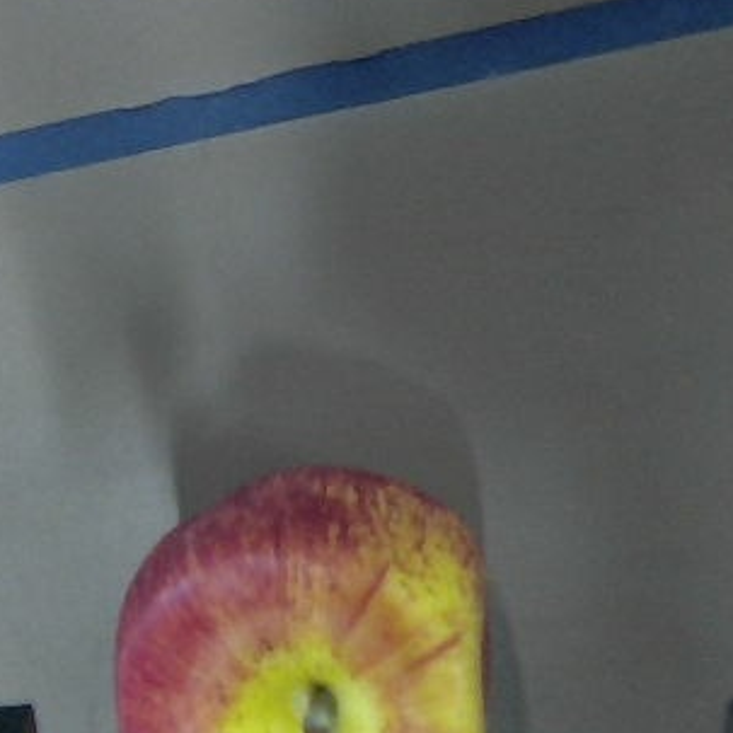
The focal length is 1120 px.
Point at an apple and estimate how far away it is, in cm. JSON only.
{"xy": [301, 639], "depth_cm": 18.5}
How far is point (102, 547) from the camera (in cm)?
24.0
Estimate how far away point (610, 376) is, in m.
0.23
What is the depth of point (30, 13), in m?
0.23
